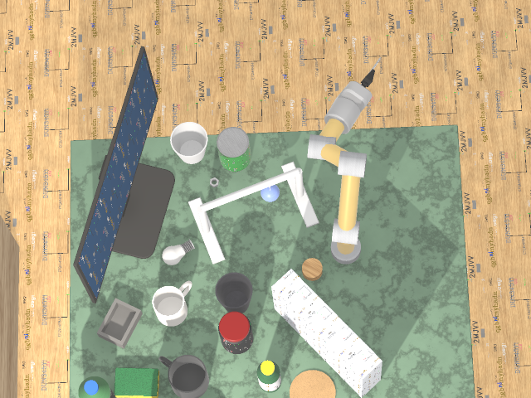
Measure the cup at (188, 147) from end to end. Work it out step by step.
Physical size: about 9.4 cm
Endpoints: (188, 122), (188, 162)
Size in pixels = 162 - 122 = 40 px
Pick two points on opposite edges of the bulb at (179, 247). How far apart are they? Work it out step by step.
Physical size: about 7.7 cm
Endpoints: (164, 261), (189, 240)
Size in pixels = sqrt((189 - 164)^2 + (261 - 240)^2) = 33 px
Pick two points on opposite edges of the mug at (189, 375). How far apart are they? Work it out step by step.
Physical size: about 8.7 cm
Endpoints: (168, 377), (207, 375)
Size in pixels = sqrt((207 - 168)^2 + (377 - 375)^2) = 39 px
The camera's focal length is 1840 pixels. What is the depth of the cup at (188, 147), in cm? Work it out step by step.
Depth = focal length * physical size / size in pixels = 1840 * 9.4 / 40 = 432.4 cm
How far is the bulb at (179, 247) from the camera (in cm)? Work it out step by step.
Depth = focal length * physical size / size in pixels = 1840 * 7.7 / 33 = 429.3 cm
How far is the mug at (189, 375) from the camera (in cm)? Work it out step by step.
Depth = focal length * physical size / size in pixels = 1840 * 8.7 / 39 = 410.5 cm
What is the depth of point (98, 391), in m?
3.974
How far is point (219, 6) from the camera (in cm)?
537.2
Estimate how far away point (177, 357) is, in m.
4.064
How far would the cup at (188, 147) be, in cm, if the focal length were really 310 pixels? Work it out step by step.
Depth = focal length * physical size / size in pixels = 310 * 9.4 / 40 = 72.8 cm
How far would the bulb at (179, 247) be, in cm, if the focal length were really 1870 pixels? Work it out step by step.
Depth = focal length * physical size / size in pixels = 1870 * 7.7 / 33 = 436.3 cm
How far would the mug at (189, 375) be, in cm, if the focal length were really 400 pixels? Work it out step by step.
Depth = focal length * physical size / size in pixels = 400 * 8.7 / 39 = 89.2 cm
